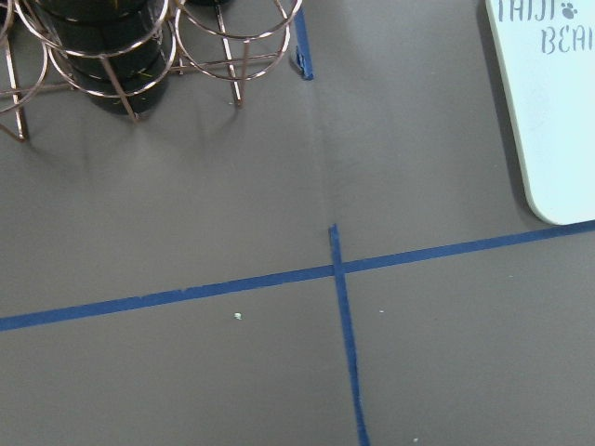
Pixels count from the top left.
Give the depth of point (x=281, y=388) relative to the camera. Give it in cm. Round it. ~36 centimetres.
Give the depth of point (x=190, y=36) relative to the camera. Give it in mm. ~381 millimetres.
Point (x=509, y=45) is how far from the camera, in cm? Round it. ~45 centimetres.
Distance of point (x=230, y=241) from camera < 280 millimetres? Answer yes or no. No.
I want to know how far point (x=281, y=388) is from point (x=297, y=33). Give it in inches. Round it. ~13 inches.
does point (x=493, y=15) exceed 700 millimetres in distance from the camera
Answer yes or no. No.
